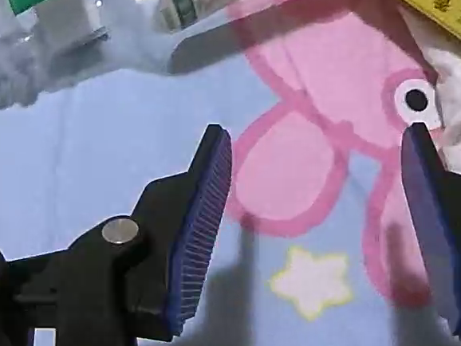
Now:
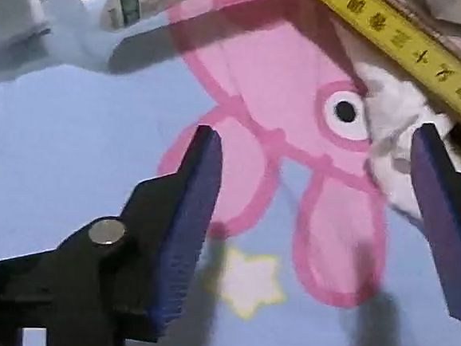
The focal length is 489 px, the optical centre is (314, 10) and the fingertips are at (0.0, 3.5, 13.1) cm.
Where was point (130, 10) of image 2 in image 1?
[185, 9]
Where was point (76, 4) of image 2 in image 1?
[133, 7]
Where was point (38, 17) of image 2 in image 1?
[95, 24]
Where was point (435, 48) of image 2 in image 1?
out of view
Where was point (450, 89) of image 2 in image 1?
out of view
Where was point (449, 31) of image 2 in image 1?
out of view
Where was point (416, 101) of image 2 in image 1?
out of view
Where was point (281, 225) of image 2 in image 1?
[350, 221]
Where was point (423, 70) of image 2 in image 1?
out of view
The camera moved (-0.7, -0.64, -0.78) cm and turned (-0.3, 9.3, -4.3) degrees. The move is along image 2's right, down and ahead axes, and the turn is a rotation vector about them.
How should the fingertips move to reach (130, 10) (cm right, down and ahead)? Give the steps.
In image 1: (185, 9)
Lens distortion: too large to triangulate
Depth ≈ 18.1 cm
Right of the camera ≈ -7.2 cm
Down from the camera ≈ 0.0 cm
Offset = (right, down, depth) - fingertips = (-7.2, 0.0, 18.1) - (0.0, 3.5, 13.1) = (-7.2, -3.5, 5.0) cm
Between the fingers? no
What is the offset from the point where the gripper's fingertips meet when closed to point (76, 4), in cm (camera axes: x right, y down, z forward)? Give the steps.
In image 1: (133, 7)
Lens distortion: too large to triangulate
Depth ≈ 17.0 cm
Right of the camera ≈ -9.0 cm
Down from the camera ≈ -0.2 cm
Offset = (right, down, depth) - fingertips = (-9.0, -0.2, 17.0) - (0.0, 3.5, 13.1) = (-9.0, -3.7, 3.9) cm
Between the fingers? no
